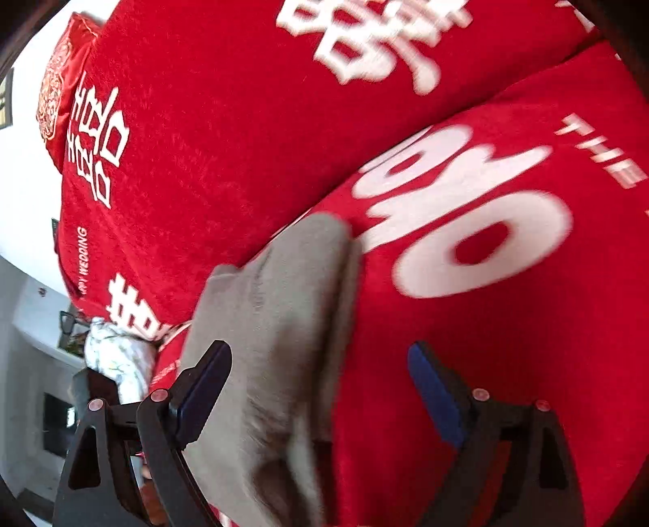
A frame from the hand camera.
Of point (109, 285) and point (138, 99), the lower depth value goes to point (138, 99).
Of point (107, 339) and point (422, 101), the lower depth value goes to point (422, 101).
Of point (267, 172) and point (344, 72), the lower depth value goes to point (344, 72).
